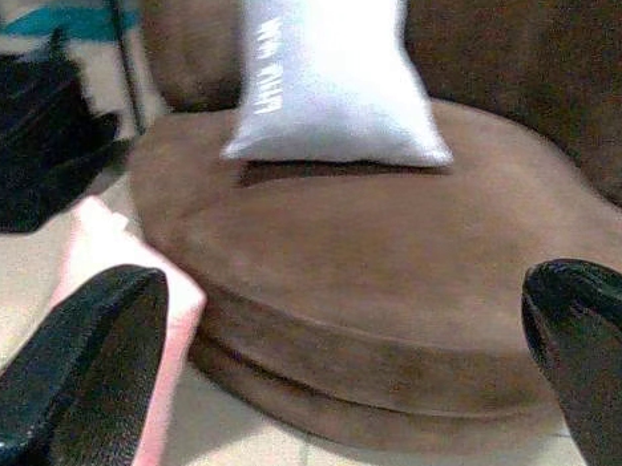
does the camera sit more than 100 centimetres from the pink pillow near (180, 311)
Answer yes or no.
No
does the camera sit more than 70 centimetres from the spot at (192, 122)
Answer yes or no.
Yes
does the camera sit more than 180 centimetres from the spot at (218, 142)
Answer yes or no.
No
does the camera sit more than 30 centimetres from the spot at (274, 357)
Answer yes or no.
Yes
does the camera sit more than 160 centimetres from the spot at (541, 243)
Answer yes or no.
No
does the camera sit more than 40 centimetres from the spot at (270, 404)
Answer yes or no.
Yes
